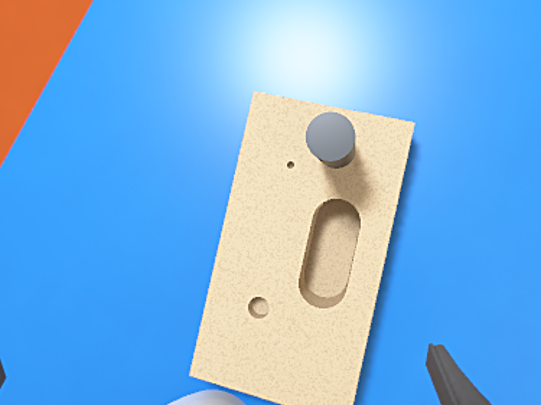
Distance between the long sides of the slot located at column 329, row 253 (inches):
1.0 inches
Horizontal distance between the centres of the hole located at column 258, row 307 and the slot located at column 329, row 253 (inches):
2.0 inches
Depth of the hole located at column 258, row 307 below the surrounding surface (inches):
0.4 inches
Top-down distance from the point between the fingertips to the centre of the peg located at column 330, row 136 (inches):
2.5 inches
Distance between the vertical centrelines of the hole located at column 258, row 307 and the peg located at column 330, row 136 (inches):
3.9 inches
